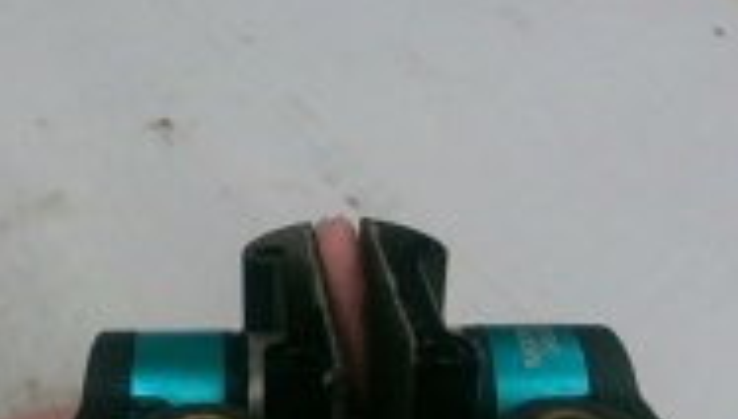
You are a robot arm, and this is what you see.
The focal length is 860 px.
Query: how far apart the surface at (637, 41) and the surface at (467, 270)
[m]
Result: About 0.146 meters, straight-line.
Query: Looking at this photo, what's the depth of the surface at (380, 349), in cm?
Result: 9.1 centimeters.
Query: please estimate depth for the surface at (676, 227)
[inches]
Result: About 11.7 inches from the camera.
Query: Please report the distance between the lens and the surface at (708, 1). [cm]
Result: 39.1 centimeters or so.
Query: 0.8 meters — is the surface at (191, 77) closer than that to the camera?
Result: Yep.
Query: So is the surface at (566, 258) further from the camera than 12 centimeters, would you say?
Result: Yep.
